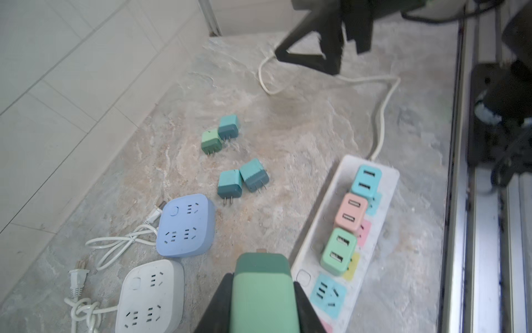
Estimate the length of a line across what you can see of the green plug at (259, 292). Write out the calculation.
Real span ≈ 2.5 cm
Endpoints: (231, 292), (294, 292)
Span in pixels = 294 - 231 = 63 px
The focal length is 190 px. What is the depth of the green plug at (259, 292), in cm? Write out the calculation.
Depth = focal length × real span / span in pixels = 190 × 2.5 / 63 = 7.5 cm
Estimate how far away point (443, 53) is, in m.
0.37
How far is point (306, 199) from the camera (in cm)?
31.3
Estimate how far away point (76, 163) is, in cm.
48.2
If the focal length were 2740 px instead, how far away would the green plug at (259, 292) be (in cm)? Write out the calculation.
Depth = focal length × real span / span in pixels = 2740 × 2.5 / 63 = 108.7 cm
